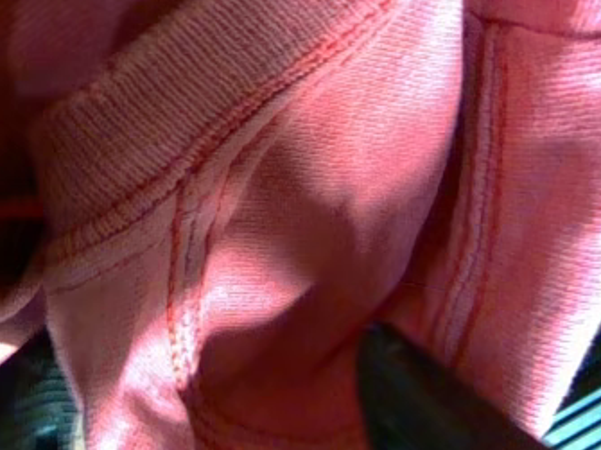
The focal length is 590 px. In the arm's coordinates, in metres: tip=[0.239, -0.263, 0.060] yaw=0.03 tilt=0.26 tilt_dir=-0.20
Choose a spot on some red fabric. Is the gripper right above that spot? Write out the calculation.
Red fabric: pixel (316, 52)
Where the gripper would land: (148, 143)
Offset right in the image ≈ 0.013 m
Offset up in the image ≈ 0.052 m
Image right, in the arm's axes = (cos(yaw), sin(yaw)) = (cos(0.03), sin(0.03)) = (1.000, 0.030)
Image up, in the arm's axes = (-sin(yaw), cos(yaw)) = (-0.030, 1.000)
Move = offset right × image right + offset up × image up = 0.013 × (1.000, 0.030) + 0.052 × (-0.030, 1.000) = (0.011, 0.052) m
Target = tip + move = (0.239, -0.263) + (0.011, 0.052) = (0.250, -0.211) m
Distance to move = √(0.011² + 0.052²) = 0.053 m
Lined up (within 0.02 m)? 0.053 ≥ 0.02, so no
